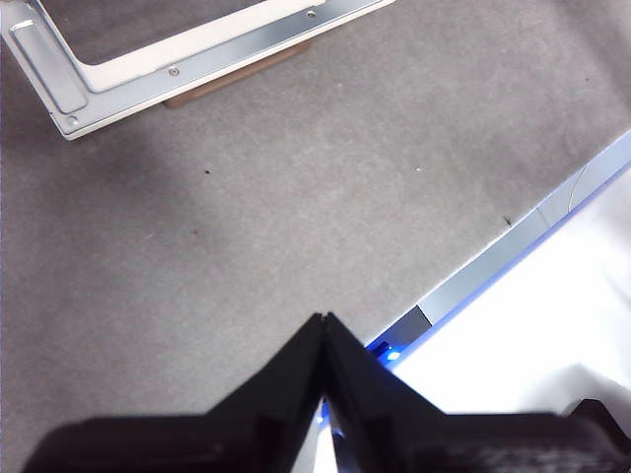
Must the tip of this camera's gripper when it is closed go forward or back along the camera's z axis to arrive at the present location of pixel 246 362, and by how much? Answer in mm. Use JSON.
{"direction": "forward", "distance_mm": 205}

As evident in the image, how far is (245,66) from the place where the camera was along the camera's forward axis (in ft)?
1.236

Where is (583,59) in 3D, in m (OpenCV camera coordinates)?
(0.286, -0.196, 0.495)

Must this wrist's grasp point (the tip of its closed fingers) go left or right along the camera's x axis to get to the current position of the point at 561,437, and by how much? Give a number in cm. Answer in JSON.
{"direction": "right", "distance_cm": 2.7}

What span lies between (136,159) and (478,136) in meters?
0.308

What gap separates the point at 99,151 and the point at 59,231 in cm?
6.5

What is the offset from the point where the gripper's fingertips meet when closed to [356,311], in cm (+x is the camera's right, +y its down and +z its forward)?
(2.6, 3.1, 23.6)

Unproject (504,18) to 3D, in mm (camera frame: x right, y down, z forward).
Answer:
(192, -232, 476)

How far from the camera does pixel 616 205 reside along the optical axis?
0.462 metres

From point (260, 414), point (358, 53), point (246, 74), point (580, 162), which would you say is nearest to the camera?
point (260, 414)

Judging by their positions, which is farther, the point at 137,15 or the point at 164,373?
the point at 137,15

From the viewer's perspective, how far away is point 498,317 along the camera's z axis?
0.396m

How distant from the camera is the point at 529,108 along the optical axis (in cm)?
45.8

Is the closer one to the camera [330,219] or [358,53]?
[330,219]

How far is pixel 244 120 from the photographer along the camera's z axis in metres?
0.370

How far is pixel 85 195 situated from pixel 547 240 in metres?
0.400

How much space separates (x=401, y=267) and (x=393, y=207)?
53mm

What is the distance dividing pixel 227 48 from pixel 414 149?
182mm

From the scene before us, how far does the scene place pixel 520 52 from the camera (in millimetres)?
471

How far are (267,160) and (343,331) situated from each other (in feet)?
0.893

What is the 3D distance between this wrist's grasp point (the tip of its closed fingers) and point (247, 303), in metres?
0.223

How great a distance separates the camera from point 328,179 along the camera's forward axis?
0.379 meters

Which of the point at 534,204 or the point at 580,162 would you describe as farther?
the point at 580,162

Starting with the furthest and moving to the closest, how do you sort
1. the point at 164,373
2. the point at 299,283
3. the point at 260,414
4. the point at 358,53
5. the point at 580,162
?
the point at 580,162, the point at 358,53, the point at 299,283, the point at 164,373, the point at 260,414

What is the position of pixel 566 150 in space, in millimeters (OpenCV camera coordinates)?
(248, -89, 459)

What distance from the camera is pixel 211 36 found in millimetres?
339

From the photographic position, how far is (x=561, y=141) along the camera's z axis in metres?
0.460
